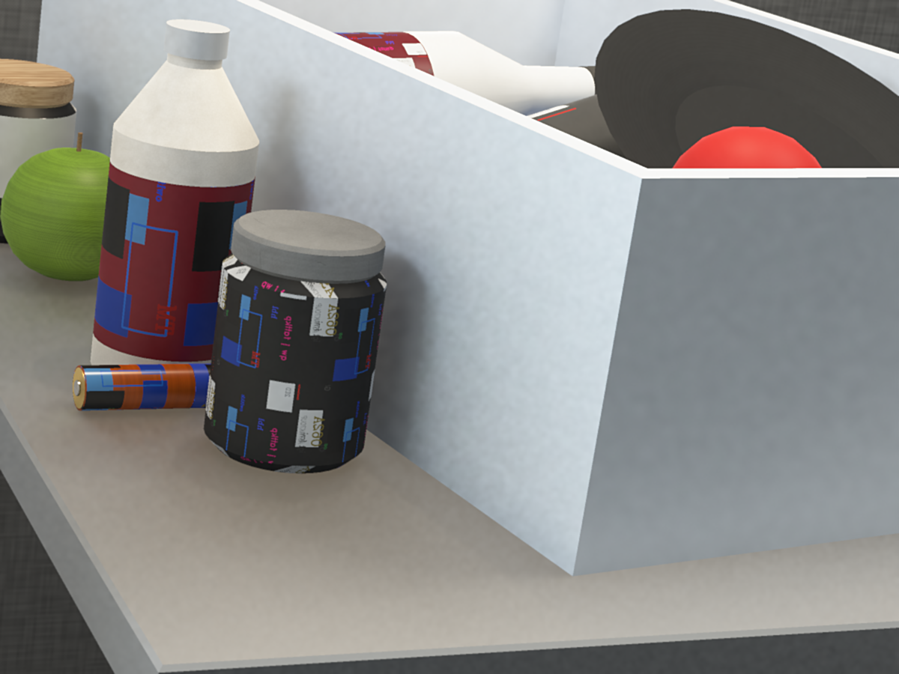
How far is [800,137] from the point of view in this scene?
1151mm

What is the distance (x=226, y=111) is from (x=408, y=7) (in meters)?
0.461

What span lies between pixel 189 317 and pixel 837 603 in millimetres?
334

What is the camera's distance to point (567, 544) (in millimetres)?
885

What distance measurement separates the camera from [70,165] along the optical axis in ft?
3.757

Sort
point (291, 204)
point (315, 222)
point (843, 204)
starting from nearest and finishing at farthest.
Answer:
point (843, 204), point (315, 222), point (291, 204)

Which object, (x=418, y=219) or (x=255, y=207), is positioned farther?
(x=255, y=207)

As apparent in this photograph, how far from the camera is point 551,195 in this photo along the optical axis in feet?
2.900

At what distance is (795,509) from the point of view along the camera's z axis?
943mm

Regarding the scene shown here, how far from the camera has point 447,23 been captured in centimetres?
146.7

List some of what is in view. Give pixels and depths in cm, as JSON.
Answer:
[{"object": "bottle", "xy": [173, 205], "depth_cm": 100.0}, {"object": "battery", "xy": [141, 386], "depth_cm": 98.6}]

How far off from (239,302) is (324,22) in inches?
20.58

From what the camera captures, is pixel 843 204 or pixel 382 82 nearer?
pixel 843 204

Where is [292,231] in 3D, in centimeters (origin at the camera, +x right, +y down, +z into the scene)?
(-6.9, -4.7, 94.0)

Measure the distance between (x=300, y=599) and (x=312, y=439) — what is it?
129 millimetres

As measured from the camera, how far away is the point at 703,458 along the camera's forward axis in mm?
902

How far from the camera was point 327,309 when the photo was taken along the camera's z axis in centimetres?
92.1

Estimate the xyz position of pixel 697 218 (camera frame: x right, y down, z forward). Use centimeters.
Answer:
(9.9, -4.7, 85.6)
